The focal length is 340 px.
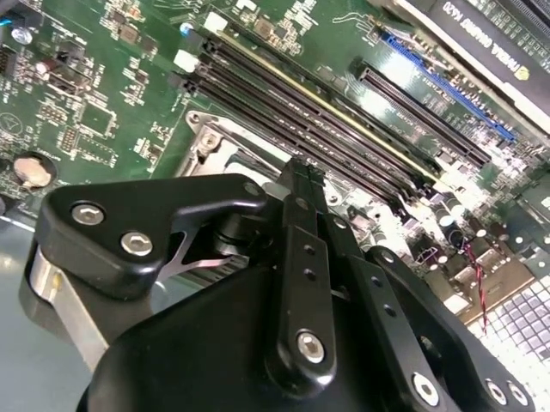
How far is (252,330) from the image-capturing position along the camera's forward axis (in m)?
0.069

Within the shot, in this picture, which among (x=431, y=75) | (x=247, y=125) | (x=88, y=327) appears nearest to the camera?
(x=88, y=327)

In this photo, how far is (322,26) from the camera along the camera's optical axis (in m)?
0.158

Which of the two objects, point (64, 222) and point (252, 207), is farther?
point (252, 207)

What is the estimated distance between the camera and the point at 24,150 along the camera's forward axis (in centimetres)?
19.4

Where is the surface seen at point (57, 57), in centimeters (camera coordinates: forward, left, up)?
(15.7, 10.1, 6.8)

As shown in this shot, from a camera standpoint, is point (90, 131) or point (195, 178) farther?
point (90, 131)

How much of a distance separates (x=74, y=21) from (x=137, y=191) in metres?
0.124

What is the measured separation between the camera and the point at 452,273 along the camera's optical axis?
228mm

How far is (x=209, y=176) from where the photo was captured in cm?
10.7

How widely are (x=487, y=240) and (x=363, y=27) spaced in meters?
0.155

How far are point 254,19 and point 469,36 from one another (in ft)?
0.314

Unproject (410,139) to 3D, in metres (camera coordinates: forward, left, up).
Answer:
(0.188, -0.076, 0.036)

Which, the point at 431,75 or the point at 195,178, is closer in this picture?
the point at 195,178

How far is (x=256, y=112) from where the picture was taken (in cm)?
17.6

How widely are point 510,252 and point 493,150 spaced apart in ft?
0.231

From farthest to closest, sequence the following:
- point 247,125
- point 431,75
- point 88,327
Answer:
point 247,125, point 431,75, point 88,327

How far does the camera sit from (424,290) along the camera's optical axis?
107 mm

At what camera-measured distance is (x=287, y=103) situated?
0.176m

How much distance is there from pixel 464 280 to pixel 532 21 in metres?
0.153

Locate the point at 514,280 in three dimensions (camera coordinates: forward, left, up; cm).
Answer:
(20.6, -14.7, -4.6)

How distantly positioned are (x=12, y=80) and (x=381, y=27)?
0.183 meters

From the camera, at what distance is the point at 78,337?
0.069 metres
